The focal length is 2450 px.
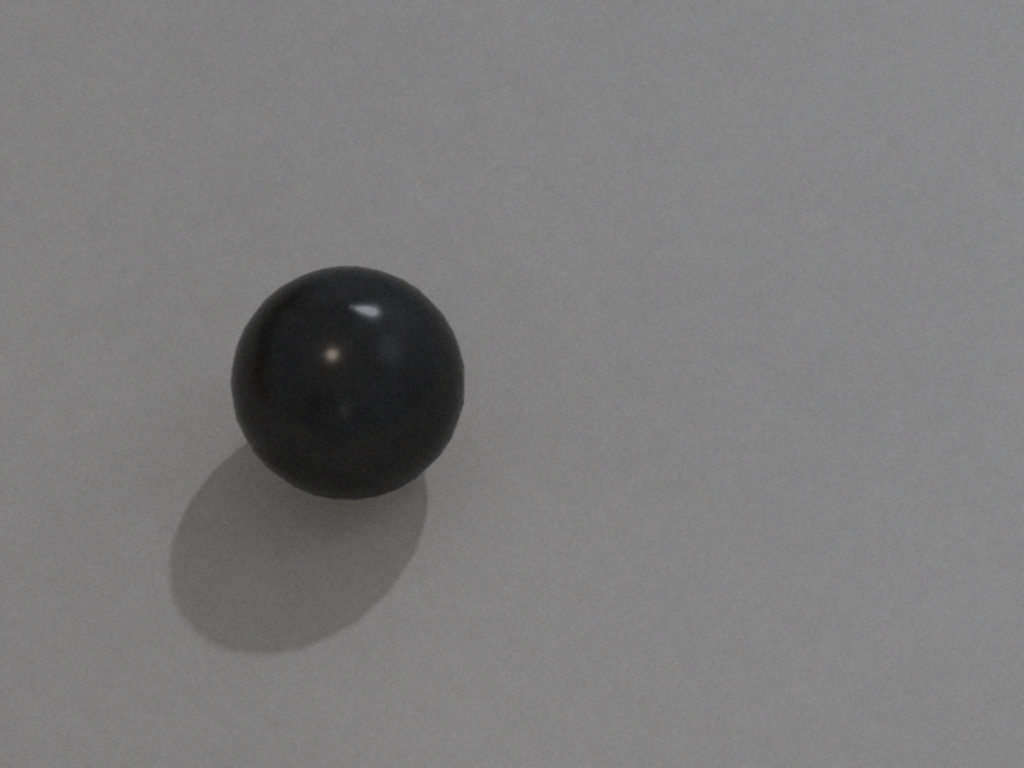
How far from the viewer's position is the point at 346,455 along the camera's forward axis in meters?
0.401

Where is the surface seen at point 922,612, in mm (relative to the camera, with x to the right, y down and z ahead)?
(69, 38, 412)

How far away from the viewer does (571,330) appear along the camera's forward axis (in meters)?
0.451

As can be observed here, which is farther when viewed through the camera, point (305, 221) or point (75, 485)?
point (305, 221)

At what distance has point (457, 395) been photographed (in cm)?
41.1

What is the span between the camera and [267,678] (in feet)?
1.321

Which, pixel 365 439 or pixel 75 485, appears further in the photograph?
pixel 75 485

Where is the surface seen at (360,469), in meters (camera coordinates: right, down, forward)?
(-0.025, 0.014, 0.404)

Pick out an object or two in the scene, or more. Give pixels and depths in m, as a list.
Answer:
- ball (348, 382): 0.397 m

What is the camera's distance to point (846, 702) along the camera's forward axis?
1.314ft

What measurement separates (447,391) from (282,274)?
0.216ft

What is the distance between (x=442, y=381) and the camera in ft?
1.332

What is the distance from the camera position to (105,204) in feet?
1.546

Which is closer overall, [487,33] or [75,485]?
[75,485]

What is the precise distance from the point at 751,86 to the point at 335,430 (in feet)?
0.457

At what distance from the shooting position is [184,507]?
42.5 centimetres

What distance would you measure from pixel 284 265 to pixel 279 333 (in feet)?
0.200

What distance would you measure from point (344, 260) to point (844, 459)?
10.2 centimetres
